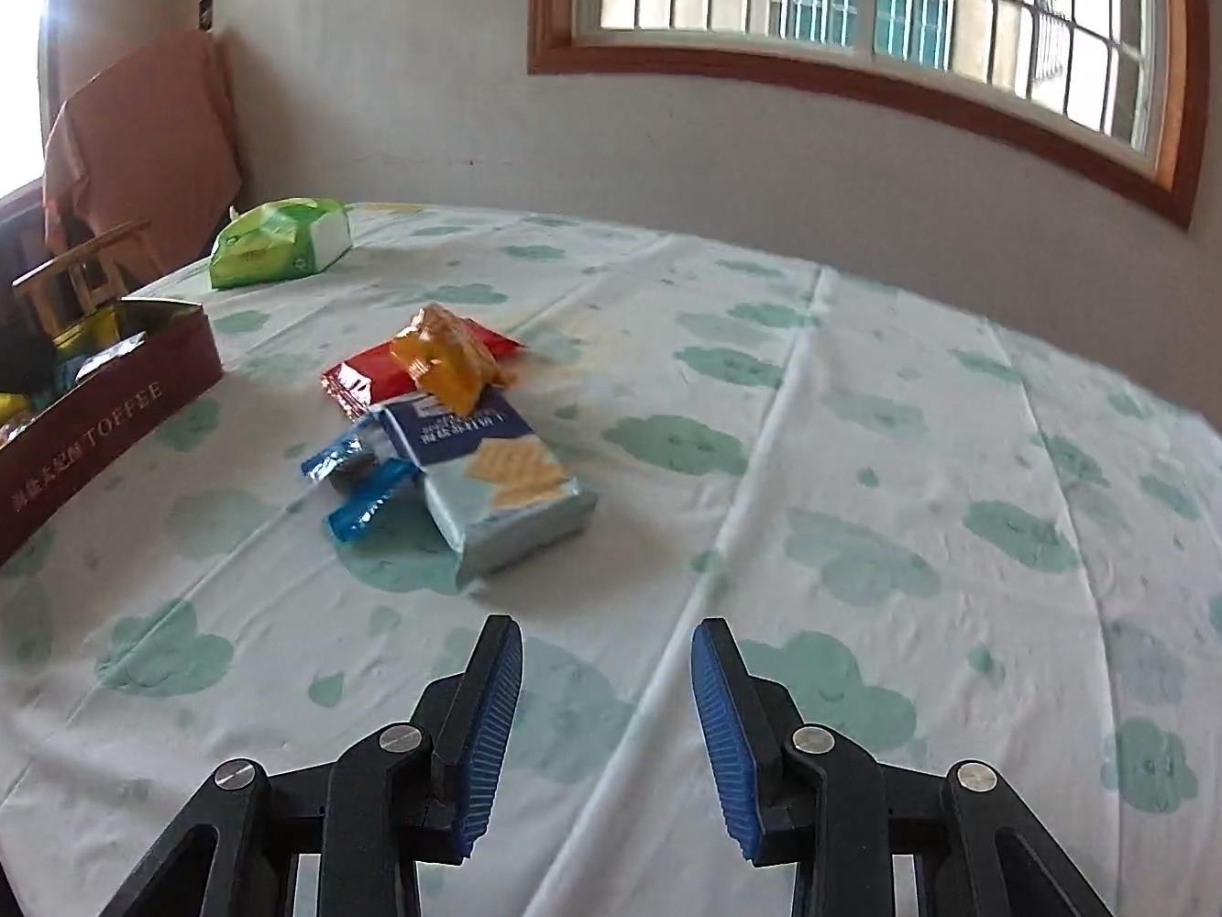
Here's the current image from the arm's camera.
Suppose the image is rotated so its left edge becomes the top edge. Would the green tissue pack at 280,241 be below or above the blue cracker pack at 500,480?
Above.
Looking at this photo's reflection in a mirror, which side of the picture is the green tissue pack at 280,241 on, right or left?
Right.
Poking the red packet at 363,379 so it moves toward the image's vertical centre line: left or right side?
Left.
